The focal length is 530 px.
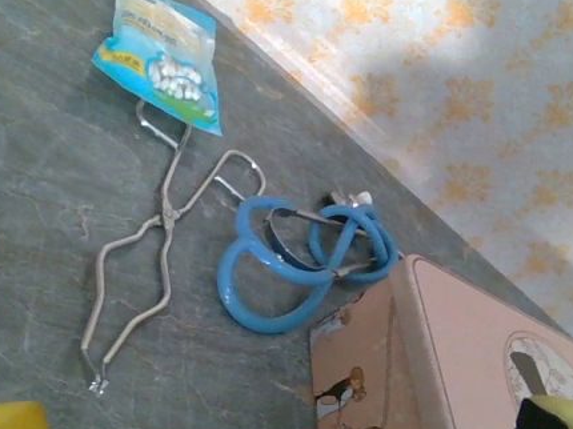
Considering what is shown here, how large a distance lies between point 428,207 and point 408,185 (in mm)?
32

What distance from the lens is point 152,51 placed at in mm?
357

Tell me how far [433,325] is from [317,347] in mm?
81

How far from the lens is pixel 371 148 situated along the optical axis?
0.561 m

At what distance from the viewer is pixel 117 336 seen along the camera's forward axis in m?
0.238

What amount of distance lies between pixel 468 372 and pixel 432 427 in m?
0.040

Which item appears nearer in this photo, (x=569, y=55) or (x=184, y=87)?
(x=184, y=87)

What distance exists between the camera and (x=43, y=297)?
22.6 cm

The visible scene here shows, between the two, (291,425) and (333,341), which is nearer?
(291,425)

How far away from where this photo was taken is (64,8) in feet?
1.167

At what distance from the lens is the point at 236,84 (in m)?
0.449

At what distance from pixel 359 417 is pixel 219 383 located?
0.240 feet

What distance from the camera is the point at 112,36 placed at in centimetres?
34.1

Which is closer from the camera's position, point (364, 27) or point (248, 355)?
point (248, 355)

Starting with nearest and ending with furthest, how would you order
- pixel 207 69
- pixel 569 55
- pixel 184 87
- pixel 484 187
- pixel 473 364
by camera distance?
pixel 473 364, pixel 184 87, pixel 207 69, pixel 569 55, pixel 484 187

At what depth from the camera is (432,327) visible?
255 mm

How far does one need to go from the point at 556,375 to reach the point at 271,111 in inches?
11.66

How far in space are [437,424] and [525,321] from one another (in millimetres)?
141

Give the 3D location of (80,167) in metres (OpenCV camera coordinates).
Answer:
(-0.112, -0.026, 0.283)

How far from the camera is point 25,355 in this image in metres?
0.207

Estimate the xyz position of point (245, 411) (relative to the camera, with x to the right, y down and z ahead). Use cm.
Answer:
(-2.1, 10.0, 26.1)

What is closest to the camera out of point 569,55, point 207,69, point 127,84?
point 127,84

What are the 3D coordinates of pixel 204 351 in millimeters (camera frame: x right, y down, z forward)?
(-42, 70, 267)
